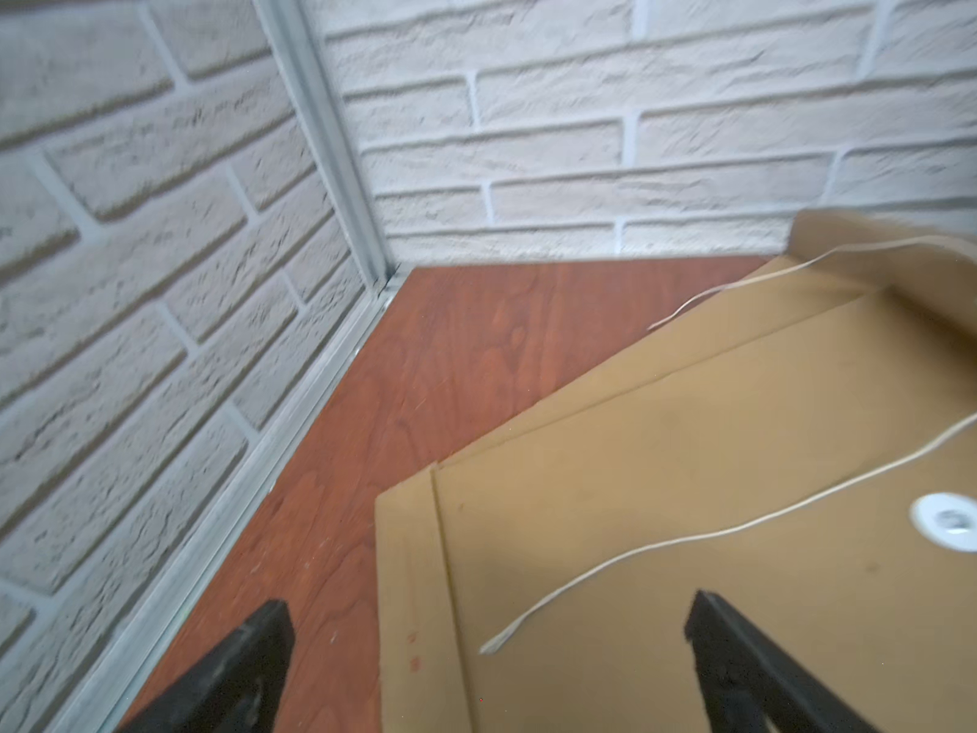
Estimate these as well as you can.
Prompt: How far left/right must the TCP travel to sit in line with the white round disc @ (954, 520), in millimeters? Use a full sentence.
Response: Lining my fingers up with the white round disc @ (954, 520) takes a sideways move of 197 mm right.

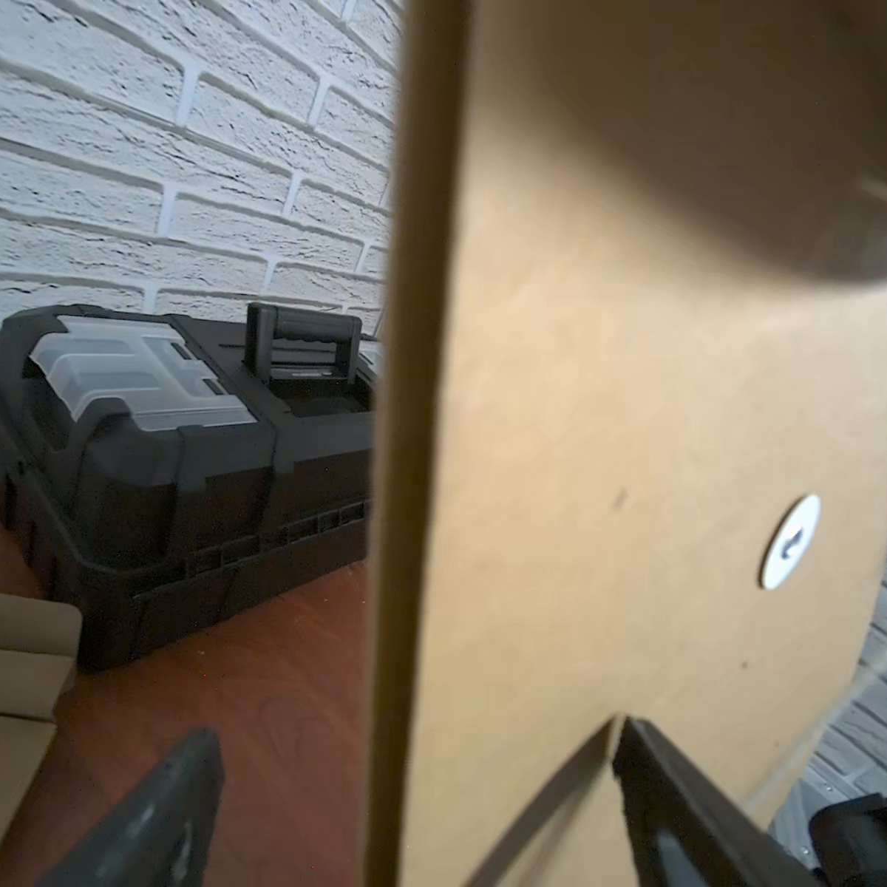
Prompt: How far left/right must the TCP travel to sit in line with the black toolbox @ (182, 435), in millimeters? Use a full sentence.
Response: Lining my fingers up with the black toolbox @ (182, 435) takes a sideways move of 148 mm left.

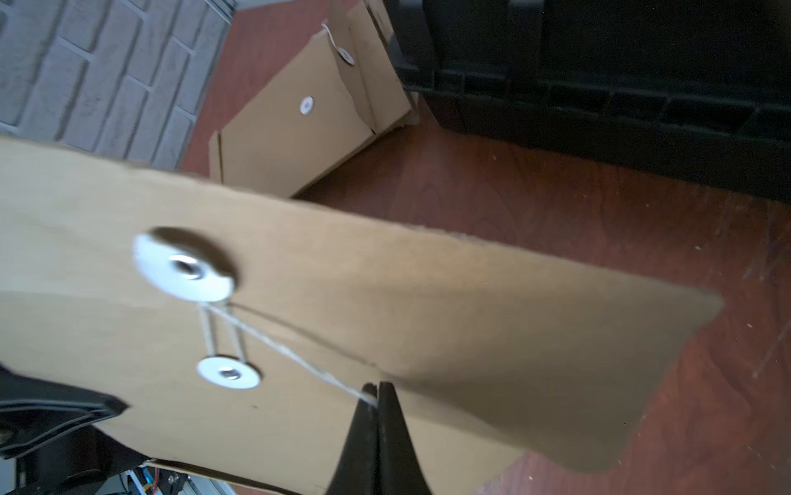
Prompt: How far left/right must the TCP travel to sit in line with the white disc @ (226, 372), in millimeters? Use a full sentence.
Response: Lining my fingers up with the white disc @ (226, 372) takes a sideways move of 64 mm left.

